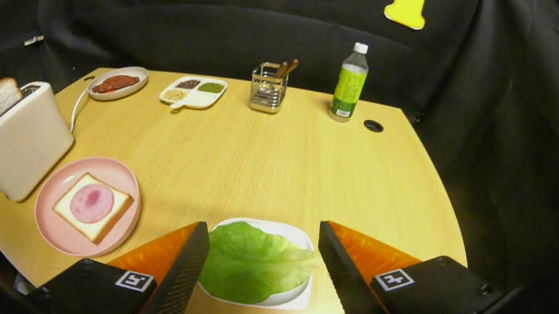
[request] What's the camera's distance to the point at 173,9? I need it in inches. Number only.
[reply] 21
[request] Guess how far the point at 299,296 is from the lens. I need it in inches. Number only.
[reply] 9
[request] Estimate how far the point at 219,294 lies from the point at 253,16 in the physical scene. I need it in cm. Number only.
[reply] 74
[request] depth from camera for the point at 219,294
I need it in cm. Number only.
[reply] 21
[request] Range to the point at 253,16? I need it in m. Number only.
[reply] 0.55
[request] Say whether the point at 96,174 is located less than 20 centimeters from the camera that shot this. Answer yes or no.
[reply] No.
